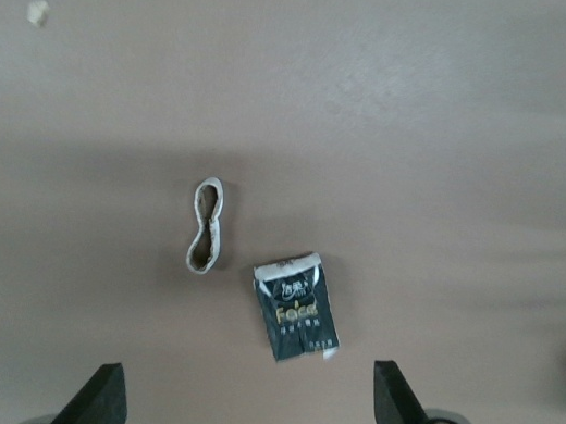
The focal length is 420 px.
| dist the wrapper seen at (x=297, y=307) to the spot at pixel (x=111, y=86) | 21.1cm |
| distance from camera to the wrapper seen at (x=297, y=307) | 30.4cm |
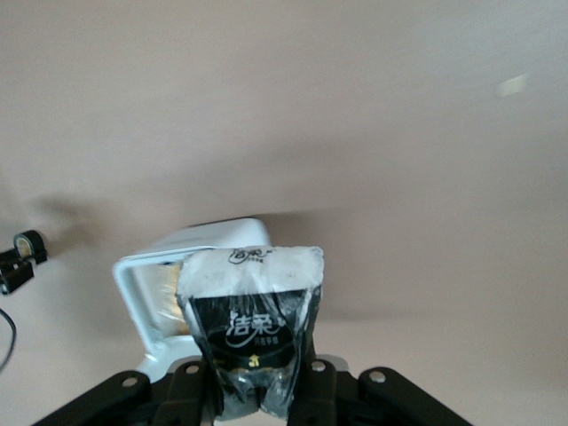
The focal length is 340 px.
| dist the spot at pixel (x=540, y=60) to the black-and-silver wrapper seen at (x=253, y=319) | 36.4cm |
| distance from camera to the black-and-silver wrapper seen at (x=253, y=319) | 11.5cm |
